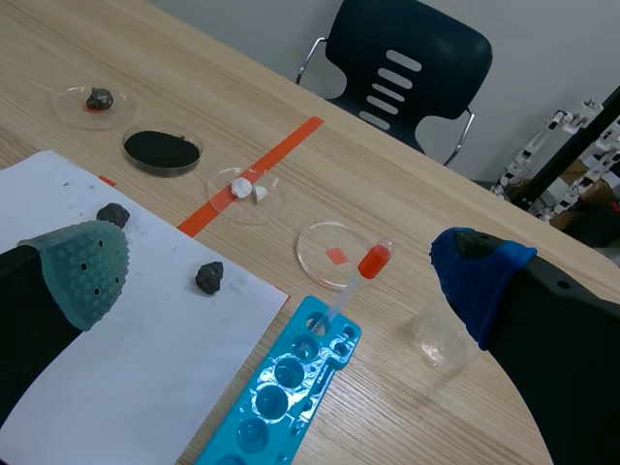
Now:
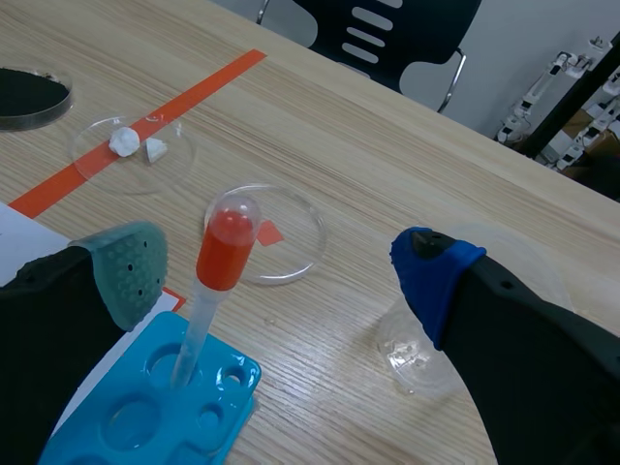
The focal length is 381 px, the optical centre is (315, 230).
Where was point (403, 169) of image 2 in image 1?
[426, 214]
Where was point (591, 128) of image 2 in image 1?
[585, 178]
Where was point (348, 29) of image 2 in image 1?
[373, 85]
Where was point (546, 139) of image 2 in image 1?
[545, 185]
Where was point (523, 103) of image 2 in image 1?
[524, 152]
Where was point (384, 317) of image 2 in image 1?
[415, 317]
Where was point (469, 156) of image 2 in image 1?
[475, 206]
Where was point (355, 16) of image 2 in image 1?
[380, 75]
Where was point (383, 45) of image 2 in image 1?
[402, 99]
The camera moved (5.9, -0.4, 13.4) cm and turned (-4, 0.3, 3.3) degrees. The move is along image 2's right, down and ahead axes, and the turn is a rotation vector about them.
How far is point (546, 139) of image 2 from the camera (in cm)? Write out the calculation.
Match in image 1: (545, 185)
Lens distortion: small
Without the rotation = (545, 185) rotated by (4, -0.3, -3.3) degrees = (541, 145)
Shift in y = 145 - 139 = 6 px, too small to triangulate
Estimated depth ≈ 153.0 cm
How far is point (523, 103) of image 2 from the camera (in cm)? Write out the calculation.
Match in image 1: (524, 152)
Lens distortion: small
Without the rotation = (524, 152) rotated by (4, -0.3, -3.3) degrees = (519, 112)
Shift in y = 112 - 103 = 9 px, too small to triangulate
Estimated depth ≈ 147.4 cm
